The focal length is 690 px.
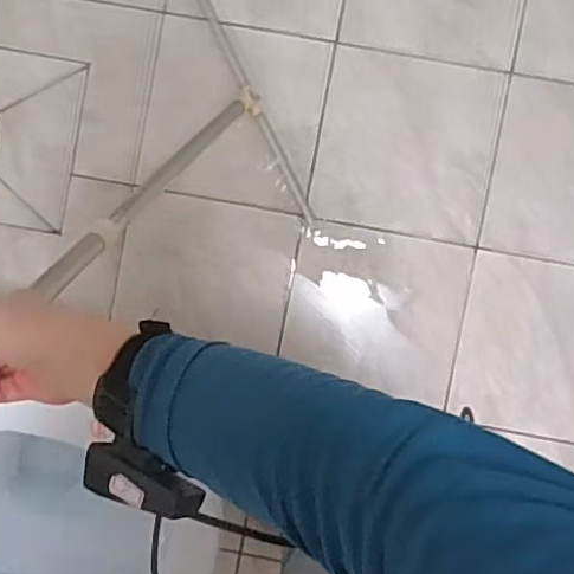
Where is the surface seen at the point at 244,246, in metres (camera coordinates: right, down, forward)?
(-0.075, -0.067, 1.168)

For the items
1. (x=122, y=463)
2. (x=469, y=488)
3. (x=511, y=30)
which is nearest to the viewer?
(x=469, y=488)

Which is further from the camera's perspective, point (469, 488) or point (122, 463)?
point (122, 463)

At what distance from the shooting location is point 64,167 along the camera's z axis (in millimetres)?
1183

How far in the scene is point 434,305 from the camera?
3.865 feet

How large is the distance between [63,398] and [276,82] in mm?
847

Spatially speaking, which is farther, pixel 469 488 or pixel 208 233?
pixel 208 233

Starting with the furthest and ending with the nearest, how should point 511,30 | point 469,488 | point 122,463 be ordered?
point 511,30 → point 122,463 → point 469,488

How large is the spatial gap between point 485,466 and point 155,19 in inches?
43.17

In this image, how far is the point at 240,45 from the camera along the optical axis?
3.817 ft

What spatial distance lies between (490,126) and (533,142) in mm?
74

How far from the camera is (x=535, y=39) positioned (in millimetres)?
1153

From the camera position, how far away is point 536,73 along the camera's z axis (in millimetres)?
1159

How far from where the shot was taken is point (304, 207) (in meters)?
1.170

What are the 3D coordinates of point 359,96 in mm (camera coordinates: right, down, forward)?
(115, -314, 1163)

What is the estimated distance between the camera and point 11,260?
1.184 m

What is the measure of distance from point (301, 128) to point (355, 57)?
14.5cm

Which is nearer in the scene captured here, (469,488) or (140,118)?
(469,488)

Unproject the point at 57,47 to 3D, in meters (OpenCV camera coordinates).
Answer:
(-0.398, -0.411, 1.182)

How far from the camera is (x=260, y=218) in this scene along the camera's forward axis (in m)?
1.164

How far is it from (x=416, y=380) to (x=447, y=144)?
0.393 m

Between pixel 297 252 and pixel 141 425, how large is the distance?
2.742 feet

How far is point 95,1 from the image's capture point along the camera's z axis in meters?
1.169
